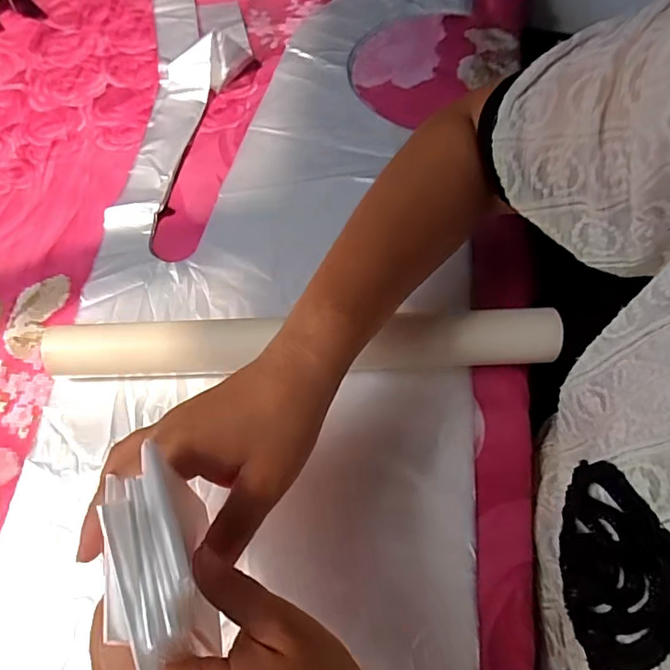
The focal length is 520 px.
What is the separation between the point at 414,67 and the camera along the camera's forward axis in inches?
21.94

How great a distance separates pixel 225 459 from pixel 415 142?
22.8 centimetres

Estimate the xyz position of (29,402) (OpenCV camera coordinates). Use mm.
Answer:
(-230, 51, 366)

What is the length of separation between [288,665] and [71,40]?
25.06 inches

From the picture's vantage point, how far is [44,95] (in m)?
0.52

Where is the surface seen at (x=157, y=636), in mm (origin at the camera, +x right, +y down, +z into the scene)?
(-61, 104, 167)

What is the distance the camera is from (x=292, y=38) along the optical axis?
0.56m

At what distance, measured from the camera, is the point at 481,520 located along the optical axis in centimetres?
34.9

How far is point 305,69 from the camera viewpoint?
545 millimetres

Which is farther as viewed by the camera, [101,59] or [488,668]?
[101,59]

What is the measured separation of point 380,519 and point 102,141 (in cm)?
42.8

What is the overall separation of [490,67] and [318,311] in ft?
1.40

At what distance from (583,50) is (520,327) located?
0.16m

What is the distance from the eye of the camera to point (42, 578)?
12.12 inches

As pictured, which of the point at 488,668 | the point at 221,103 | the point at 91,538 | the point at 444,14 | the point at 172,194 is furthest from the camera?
the point at 444,14

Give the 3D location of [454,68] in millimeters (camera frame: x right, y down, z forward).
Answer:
(114, -262, 561)

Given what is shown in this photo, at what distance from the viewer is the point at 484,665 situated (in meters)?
0.31

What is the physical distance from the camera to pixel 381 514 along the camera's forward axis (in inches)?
13.45

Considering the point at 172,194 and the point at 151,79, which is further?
the point at 151,79

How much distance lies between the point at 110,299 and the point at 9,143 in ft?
0.72

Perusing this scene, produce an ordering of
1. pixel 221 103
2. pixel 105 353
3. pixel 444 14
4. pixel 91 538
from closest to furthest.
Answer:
pixel 91 538, pixel 105 353, pixel 221 103, pixel 444 14

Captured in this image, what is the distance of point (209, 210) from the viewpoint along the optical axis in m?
0.46

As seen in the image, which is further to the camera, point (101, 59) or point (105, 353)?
point (101, 59)
